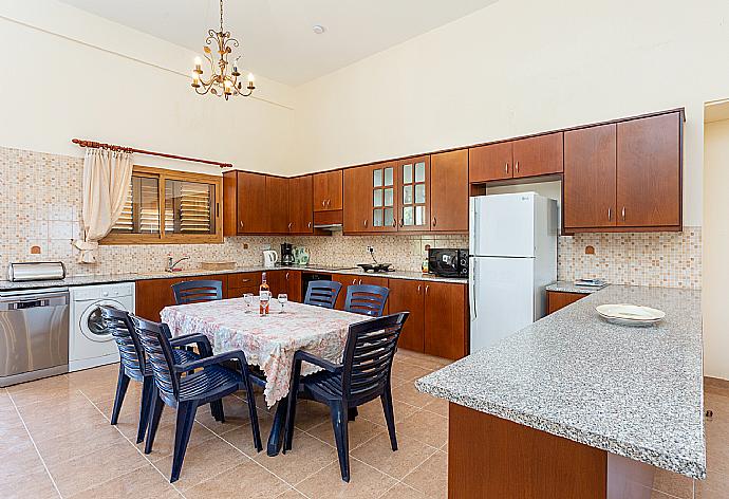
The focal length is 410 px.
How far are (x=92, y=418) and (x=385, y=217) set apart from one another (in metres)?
3.45

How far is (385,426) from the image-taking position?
2828 mm

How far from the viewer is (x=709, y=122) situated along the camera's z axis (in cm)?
360

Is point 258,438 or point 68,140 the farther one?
point 68,140

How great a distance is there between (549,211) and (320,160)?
367 cm

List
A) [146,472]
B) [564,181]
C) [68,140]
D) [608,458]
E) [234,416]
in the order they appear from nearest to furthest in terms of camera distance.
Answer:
[608,458], [146,472], [234,416], [564,181], [68,140]

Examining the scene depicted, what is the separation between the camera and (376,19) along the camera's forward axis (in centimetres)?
472

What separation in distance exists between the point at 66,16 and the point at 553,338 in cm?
559

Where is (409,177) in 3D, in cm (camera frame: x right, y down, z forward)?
(53, -85, 481)

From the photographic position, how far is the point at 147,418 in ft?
8.59

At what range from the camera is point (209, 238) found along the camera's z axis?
5.76 m

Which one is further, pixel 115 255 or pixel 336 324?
pixel 115 255

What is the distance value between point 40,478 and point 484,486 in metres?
2.40

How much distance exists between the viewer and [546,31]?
407 cm

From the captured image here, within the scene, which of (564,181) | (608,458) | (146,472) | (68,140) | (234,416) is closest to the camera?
(608,458)

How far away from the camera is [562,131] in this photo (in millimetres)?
3623

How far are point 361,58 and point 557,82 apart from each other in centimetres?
280

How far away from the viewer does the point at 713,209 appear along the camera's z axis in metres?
3.60

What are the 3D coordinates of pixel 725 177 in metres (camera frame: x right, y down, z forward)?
(3.13, -0.63, 3.55)

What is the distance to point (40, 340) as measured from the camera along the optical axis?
12.4 ft

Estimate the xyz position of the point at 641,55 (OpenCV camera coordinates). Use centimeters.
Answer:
(241, -168, 355)

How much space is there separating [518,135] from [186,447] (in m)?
4.01

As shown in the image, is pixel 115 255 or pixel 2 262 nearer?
pixel 2 262
